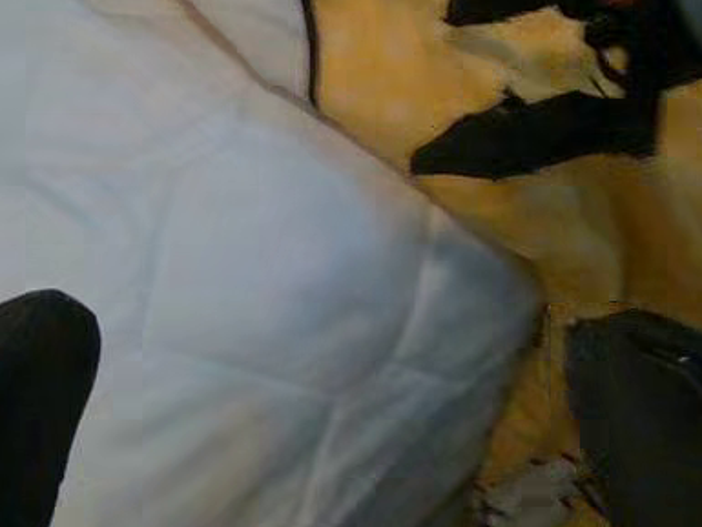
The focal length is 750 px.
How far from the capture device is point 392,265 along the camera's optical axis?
1.177 ft

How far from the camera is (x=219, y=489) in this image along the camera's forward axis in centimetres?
31.7

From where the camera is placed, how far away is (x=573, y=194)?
36.6 centimetres

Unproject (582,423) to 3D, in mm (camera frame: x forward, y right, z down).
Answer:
(102, 30, 21)

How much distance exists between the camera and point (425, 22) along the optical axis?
0.350 metres

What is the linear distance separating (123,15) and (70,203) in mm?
136

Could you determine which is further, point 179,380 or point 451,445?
point 451,445

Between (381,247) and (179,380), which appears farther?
(381,247)

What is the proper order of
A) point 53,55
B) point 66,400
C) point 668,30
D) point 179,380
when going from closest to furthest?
point 66,400 → point 668,30 → point 179,380 → point 53,55

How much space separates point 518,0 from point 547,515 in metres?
0.562

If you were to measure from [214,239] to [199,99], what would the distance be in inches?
3.44

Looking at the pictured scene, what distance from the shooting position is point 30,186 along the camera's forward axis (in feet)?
1.157

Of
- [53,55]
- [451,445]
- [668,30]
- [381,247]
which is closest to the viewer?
[668,30]

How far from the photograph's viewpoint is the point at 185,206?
346 millimetres

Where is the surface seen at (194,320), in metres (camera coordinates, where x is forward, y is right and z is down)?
(0.322, -0.069, 0.025)

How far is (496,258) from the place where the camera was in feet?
1.269

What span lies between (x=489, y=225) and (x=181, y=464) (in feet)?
0.592

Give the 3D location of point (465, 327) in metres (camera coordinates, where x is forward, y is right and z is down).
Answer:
(0.389, 0.058, 0.033)

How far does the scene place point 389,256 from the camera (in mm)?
359

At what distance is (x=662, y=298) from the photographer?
0.445m

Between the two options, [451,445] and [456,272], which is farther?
[451,445]

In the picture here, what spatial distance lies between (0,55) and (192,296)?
0.202 metres

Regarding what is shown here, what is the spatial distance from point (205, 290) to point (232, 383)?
43 mm
